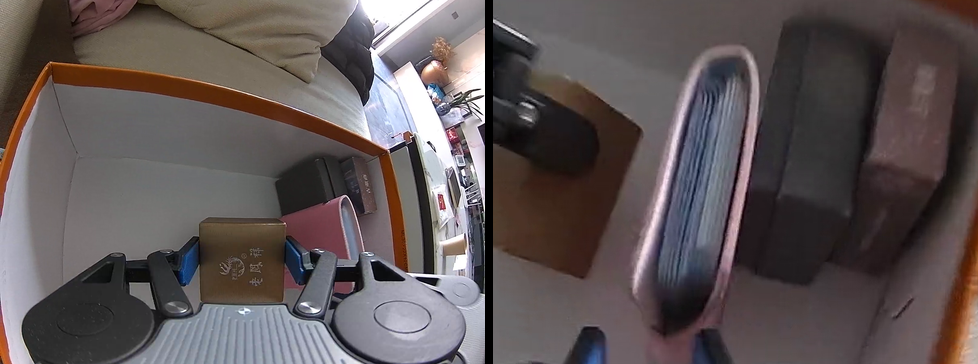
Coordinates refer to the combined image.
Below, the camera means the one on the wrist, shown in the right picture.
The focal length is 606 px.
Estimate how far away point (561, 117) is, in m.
0.165
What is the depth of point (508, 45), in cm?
11.9
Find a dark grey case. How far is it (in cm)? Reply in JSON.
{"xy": [808, 156], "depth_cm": 18.0}
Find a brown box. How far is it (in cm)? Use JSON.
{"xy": [905, 156], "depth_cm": 16.6}
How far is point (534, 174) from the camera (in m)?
0.183
